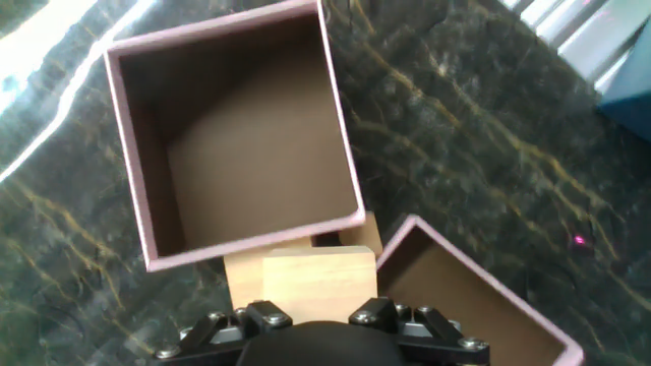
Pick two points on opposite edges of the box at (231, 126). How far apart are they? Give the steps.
Physical span ≈ 15.8 cm
Endpoints: (209, 20), (256, 246)
Span in the image = sqrt((256 - 209)^2 + (246 - 20)^2) = 231 px
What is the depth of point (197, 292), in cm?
36.7
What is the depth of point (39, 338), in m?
0.37
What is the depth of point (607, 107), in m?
0.34
